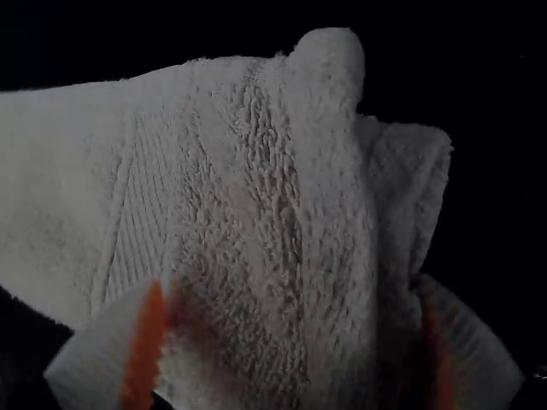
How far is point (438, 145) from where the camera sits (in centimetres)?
11.0

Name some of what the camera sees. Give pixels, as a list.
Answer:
- ribbed band (141, 214)
